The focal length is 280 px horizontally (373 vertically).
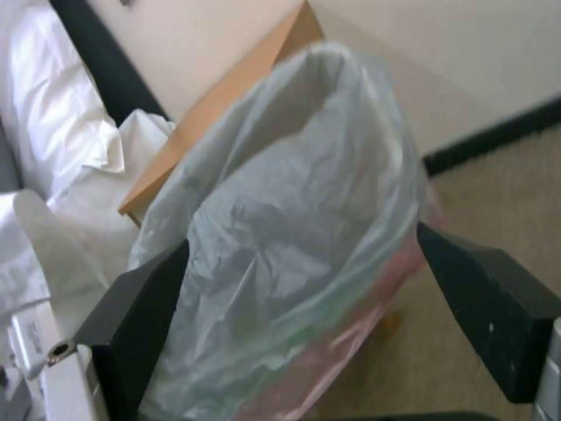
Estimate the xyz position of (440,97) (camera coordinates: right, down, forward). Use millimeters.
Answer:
(352, -190, 629)

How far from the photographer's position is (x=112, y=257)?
1.853ft

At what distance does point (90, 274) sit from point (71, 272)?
3.8 centimetres

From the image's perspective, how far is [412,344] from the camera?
53.3 centimetres

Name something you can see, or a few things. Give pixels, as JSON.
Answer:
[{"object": "garbage bag", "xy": [292, 234]}]

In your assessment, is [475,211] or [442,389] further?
[475,211]

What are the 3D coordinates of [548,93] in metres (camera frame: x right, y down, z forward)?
(0.539, -0.179, 0.572)

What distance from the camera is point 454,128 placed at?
25.87 inches

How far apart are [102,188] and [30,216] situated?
11.10 inches

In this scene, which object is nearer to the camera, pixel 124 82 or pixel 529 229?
pixel 529 229

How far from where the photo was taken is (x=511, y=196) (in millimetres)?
576

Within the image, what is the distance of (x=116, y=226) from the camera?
0.611 meters

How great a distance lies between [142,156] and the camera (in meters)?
0.732

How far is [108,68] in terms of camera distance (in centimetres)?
75.3

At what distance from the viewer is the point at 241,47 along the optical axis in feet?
2.246

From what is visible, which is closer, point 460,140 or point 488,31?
point 488,31

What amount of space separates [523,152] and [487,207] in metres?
0.127

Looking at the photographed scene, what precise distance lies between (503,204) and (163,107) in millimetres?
866
